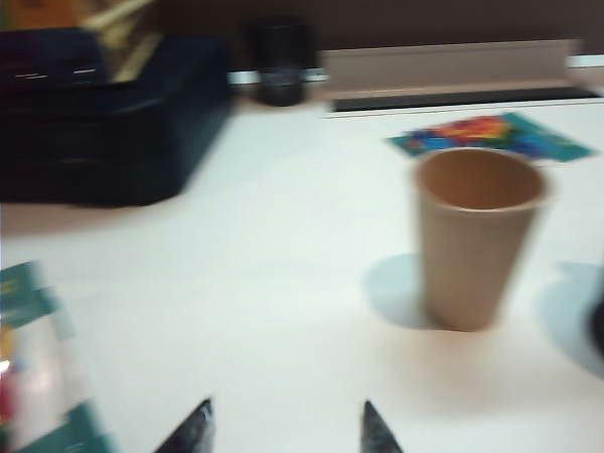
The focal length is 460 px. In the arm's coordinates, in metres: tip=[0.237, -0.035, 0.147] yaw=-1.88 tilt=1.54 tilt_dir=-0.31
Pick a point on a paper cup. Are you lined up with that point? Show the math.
Paper cup: at (475, 235)
Spot straight below the gripper: below the picture
Gap right in the picture ~ 0.078 m
Gap up in the picture ~ 0.136 m
Picture right, in the arm's axes = (cos(yaw), sin(yaw)) = (cos(-1.88), sin(-1.88)) = (-0.304, -0.953)
Picture up, in the arm's axes = (-sin(yaw), cos(yaw)) = (0.953, -0.304)
Move = gap right * picture right + gap up * picture up = 0.078 * (-0.304, -0.953) + 0.136 * (0.953, -0.304) = (0.106, -0.116) m
Target = tip + move = (0.237, -0.035) + (0.106, -0.116) = (0.343, -0.151) m
Length of the move = sqrt(0.106**2 + (-0.116)**2) = 0.157 m
Lined up (within 0.02 m)? 0.157 >= 0.02, so no
